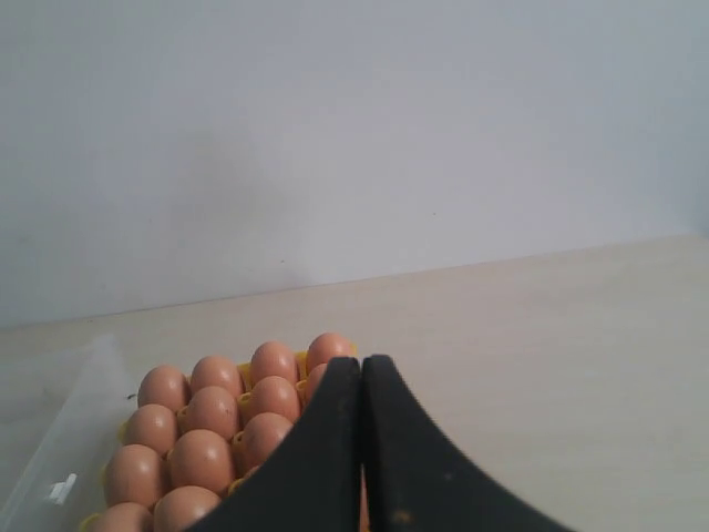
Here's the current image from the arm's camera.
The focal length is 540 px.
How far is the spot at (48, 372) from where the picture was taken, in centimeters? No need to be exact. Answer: 53
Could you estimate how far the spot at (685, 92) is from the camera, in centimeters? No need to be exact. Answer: 63
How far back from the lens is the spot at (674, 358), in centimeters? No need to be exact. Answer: 49
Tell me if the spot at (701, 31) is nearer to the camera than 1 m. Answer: Yes.
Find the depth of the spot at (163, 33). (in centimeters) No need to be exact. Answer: 60
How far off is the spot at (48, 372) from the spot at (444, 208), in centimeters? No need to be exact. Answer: 47
